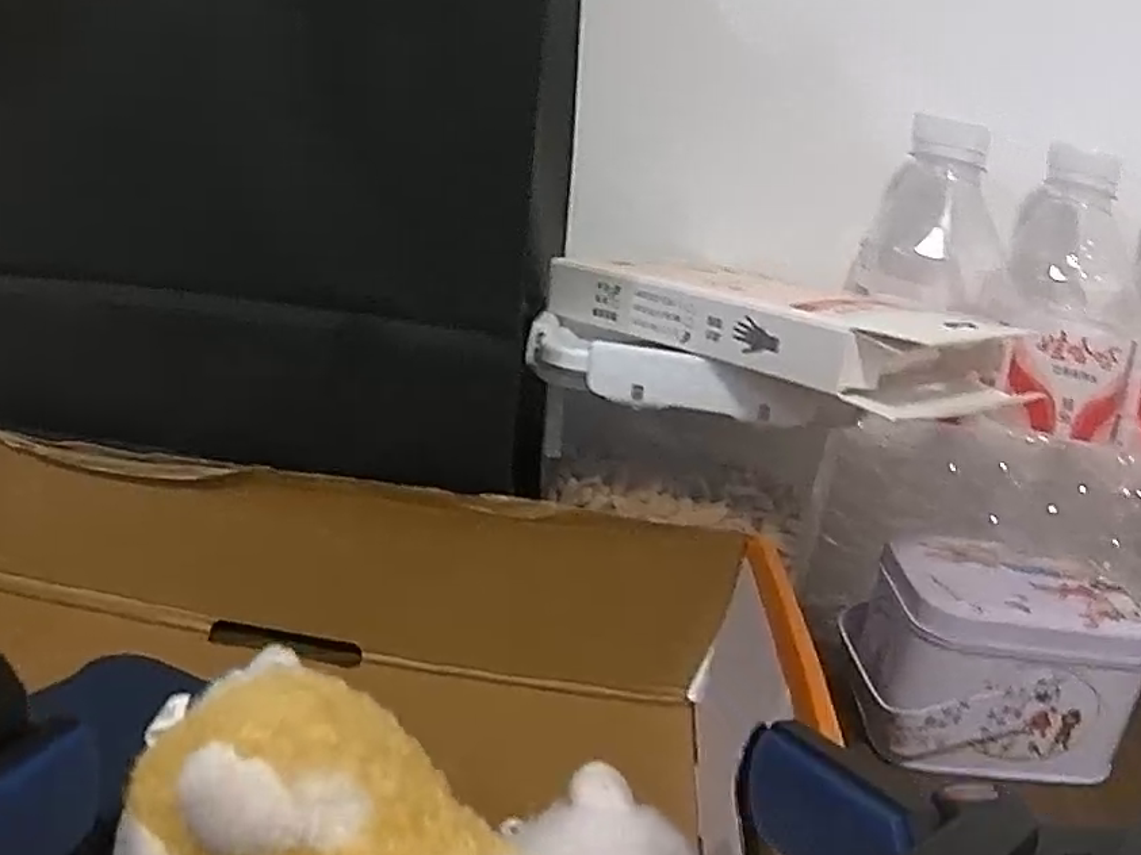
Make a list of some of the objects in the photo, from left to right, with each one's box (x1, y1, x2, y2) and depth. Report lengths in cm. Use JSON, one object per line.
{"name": "clear plastic bottle", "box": [846, 114, 1003, 313], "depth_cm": 36.5}
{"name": "clear plastic bottle", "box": [987, 143, 1133, 442], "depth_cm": 36.0}

